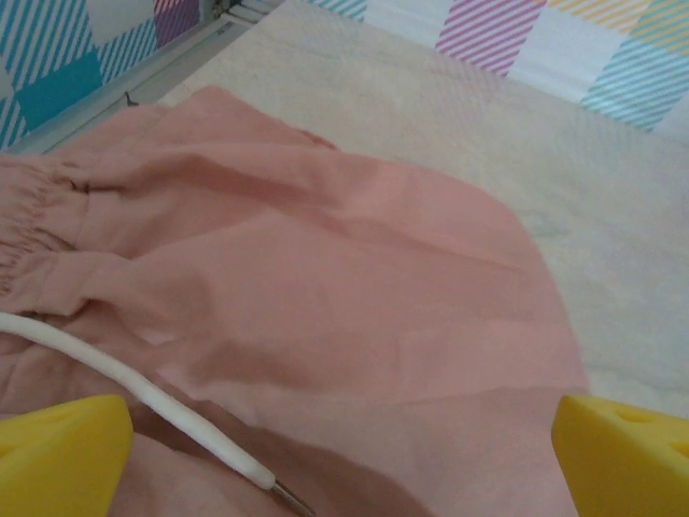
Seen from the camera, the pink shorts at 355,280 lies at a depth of 7.9 inches.
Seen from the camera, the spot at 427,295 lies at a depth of 8.1 inches.
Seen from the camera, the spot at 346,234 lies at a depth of 8.5 inches.
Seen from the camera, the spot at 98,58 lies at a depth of 14.2 inches.
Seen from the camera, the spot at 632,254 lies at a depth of 12.7 inches.
